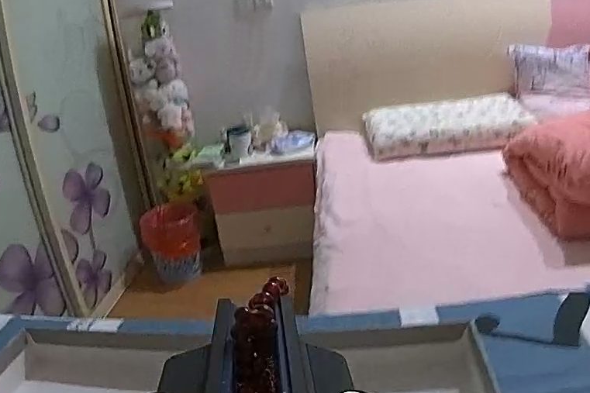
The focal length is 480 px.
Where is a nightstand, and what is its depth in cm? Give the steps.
Location: (265, 194)
Edge pixels: (259, 154), (271, 261)
Apparent size = √((271 − 259)² + (261 − 154)²) = 108 px
Physical size ≈ 45.5 cm
Depth = focal length × physical size ÷ apparent size = 480 × 45.5 ÷ 108 = 202.2 cm
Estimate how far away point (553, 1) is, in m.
1.73
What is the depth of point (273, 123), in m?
2.06
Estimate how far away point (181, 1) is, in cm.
206.5
